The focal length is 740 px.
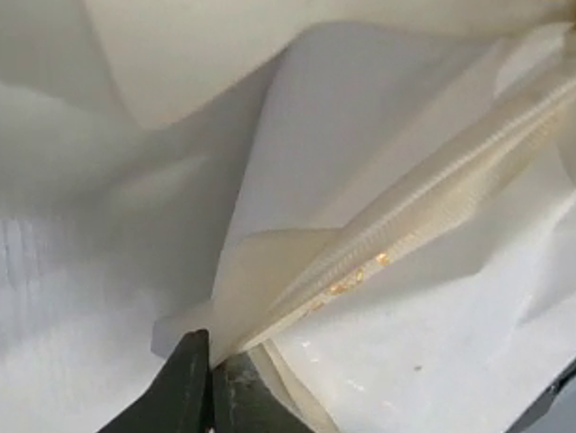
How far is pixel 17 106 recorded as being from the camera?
0.12 m

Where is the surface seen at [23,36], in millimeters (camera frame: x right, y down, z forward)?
(-41, -28, 113)

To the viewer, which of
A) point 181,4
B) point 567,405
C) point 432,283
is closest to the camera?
point 181,4

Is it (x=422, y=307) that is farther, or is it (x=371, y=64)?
(x=422, y=307)

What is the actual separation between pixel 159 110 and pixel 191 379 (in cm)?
5.2

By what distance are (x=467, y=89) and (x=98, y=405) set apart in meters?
0.12

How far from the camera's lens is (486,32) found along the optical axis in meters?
0.14

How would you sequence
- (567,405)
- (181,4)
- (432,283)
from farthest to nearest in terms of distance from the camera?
1. (567,405)
2. (432,283)
3. (181,4)

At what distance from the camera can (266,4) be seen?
12.7 cm

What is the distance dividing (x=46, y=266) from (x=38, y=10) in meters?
0.05

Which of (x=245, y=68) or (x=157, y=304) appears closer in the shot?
(x=245, y=68)

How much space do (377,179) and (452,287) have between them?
41mm

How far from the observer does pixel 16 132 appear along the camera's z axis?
12.3 centimetres

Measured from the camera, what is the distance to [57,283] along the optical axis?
0.491 feet

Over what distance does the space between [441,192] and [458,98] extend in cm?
1.7

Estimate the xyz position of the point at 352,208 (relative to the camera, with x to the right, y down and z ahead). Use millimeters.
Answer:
(12, -1, 140)

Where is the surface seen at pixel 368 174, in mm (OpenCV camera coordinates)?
(15, -8, 140)

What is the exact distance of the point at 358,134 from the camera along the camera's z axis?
0.14m

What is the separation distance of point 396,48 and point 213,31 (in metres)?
0.03

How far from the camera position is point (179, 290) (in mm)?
178

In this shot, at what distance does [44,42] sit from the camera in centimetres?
11.6

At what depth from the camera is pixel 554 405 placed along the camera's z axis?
0.52m
